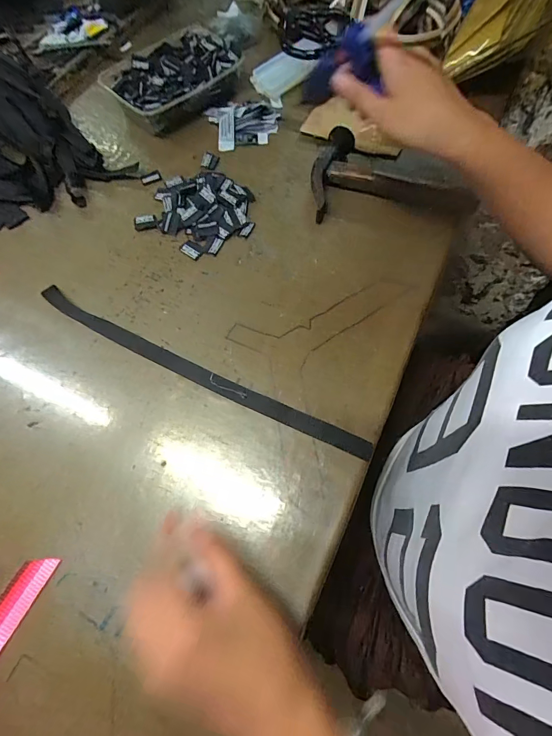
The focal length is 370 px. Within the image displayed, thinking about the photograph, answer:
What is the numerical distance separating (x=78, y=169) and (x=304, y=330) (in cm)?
34.8

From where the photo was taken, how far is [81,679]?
10.31 inches

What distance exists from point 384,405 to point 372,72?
28.7cm

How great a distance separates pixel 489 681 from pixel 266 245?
386 millimetres

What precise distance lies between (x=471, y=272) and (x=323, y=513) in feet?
2.001

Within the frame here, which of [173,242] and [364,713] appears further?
[173,242]

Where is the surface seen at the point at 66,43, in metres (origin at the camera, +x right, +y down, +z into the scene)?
(-0.310, -0.480, 0.552)

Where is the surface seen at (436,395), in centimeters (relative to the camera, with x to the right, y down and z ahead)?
(20.7, 3.6, 48.1)

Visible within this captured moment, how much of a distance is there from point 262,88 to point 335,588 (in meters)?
0.619

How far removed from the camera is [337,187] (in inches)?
17.18

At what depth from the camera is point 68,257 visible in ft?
1.353

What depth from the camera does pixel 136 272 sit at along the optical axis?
1.326ft

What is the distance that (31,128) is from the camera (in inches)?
18.07

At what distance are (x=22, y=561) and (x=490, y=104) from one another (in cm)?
77.0

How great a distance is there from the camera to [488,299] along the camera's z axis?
0.748 m

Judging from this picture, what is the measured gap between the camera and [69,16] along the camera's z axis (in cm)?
58.7

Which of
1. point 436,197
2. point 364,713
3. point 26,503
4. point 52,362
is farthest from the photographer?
point 436,197

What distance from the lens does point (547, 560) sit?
14.7cm

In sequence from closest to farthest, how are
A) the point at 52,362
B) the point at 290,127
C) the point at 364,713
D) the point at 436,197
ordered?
the point at 364,713 → the point at 52,362 → the point at 436,197 → the point at 290,127

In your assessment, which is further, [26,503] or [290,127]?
[290,127]

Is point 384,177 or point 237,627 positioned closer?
point 237,627

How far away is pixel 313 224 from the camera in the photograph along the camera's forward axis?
42.0 centimetres

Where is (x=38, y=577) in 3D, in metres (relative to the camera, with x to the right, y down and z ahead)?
(-0.184, 0.162, 0.290)
